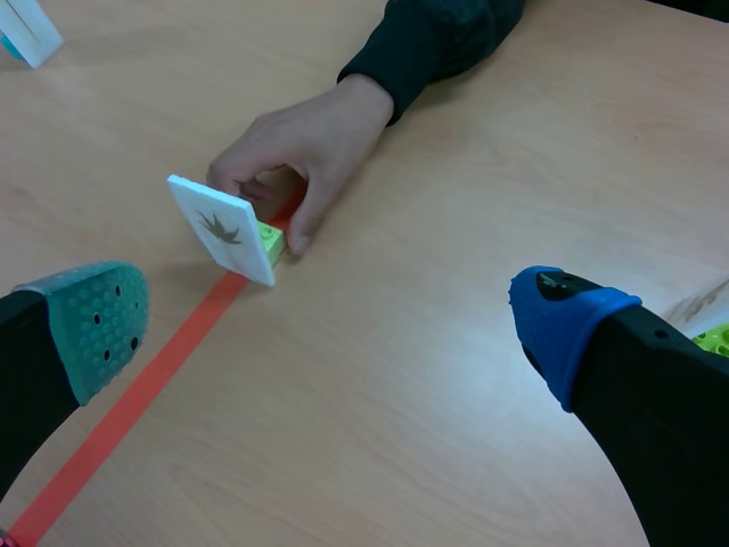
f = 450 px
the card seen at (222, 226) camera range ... 28.8 cm
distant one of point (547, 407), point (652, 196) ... point (652, 196)
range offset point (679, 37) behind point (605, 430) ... 36.9 cm
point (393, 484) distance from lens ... 27.9 cm
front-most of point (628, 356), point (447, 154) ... point (628, 356)
